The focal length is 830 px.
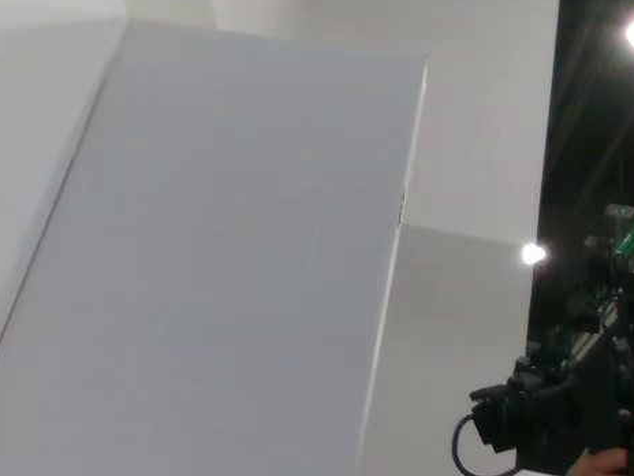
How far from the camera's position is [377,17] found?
2151 millimetres

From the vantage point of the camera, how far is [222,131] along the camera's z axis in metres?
0.919

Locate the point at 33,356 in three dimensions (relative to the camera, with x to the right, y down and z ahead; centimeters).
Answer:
(-27.5, 11.5, 80.0)

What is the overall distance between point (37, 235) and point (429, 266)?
3.634ft

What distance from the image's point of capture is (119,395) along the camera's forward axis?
2.578 feet

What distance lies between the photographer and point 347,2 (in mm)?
2170

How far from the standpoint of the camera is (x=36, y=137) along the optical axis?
0.813 metres

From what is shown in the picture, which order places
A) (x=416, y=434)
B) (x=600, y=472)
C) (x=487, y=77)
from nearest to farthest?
(x=600, y=472) < (x=416, y=434) < (x=487, y=77)

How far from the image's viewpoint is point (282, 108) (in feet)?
3.071

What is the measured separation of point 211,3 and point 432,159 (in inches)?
28.58

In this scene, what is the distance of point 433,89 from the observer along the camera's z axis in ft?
6.723

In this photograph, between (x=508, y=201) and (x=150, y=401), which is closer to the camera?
(x=150, y=401)

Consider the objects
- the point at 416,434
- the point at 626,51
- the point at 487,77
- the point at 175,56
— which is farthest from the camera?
the point at 626,51

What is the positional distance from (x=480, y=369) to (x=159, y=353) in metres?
1.044

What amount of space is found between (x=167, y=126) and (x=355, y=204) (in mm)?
227

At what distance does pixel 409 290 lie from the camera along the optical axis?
1789mm

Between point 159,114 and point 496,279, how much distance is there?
107.3 centimetres

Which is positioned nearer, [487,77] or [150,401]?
[150,401]

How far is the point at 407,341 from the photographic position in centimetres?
173.4

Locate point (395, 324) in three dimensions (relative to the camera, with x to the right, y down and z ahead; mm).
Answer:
(165, 183, 1750)

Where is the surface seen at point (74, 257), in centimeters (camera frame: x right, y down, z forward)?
(-24.8, 2.0, 84.7)

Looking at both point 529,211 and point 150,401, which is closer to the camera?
point 150,401

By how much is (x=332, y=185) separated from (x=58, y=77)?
0.989 feet
